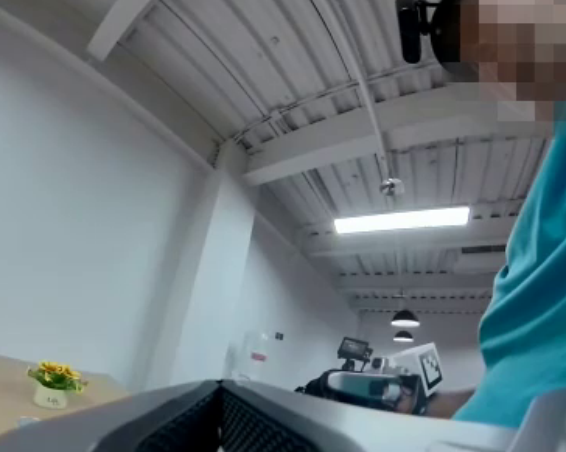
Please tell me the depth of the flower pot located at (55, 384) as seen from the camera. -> 1.3ft.
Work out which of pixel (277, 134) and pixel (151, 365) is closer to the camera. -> Pixel (151, 365).
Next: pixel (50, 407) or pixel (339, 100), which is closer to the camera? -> Pixel (50, 407).
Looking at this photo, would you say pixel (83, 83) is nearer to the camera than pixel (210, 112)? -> Yes.
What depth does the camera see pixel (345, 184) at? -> 8.8ft.
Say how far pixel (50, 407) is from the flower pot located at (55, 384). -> 0.3ft.
